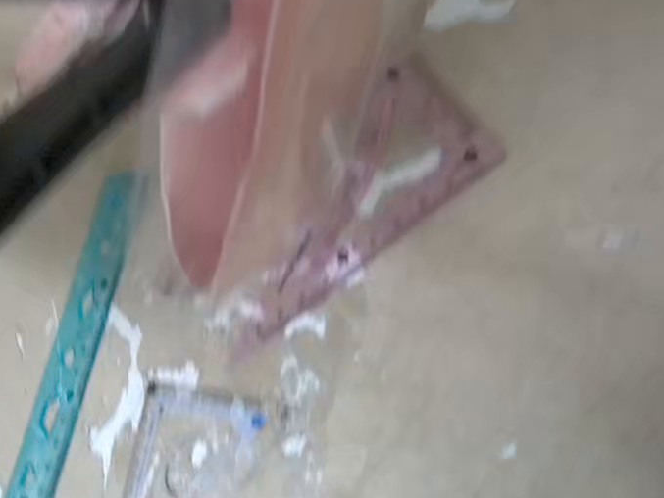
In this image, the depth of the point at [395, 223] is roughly 23.4 centimeters.
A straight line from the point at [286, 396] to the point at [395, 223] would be 6.6 centimeters long.
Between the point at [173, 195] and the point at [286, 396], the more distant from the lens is the point at [286, 396].
